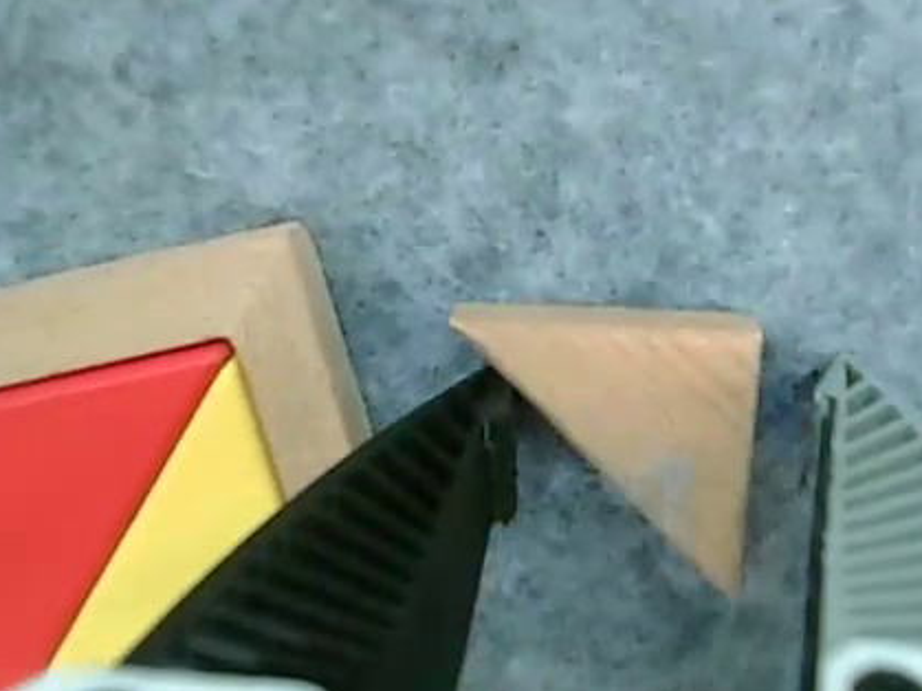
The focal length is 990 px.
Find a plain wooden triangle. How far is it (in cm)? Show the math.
Pixel: (648, 399)
Opposite edges: (588, 459), (731, 313)
Size in the image = √((731 − 588)² + (459 − 313)²) = 204 px
Real size ≈ 2.3 cm
Depth = focal length × real size / size in the image = 990 × 2.3 / 204 = 11.2 cm
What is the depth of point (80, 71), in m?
0.11
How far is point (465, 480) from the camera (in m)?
0.11
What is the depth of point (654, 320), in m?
0.11
